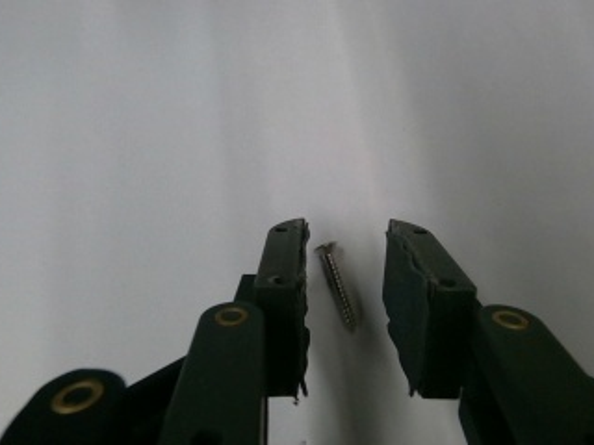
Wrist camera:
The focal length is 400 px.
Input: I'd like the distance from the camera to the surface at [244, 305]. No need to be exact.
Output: 7 centimeters
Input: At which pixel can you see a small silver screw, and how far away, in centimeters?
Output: [338, 284], 12 centimeters
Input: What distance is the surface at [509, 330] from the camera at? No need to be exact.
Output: 6 centimeters
